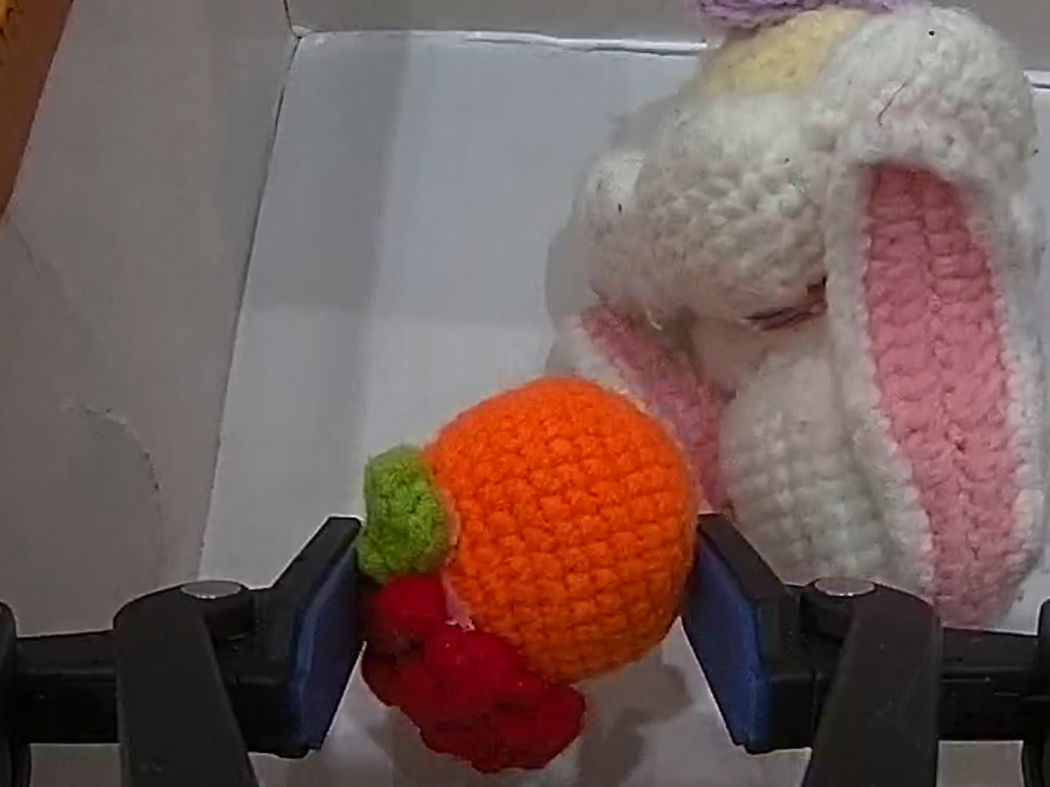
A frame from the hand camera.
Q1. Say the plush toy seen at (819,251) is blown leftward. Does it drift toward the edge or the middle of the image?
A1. the middle

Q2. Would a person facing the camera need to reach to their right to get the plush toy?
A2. no

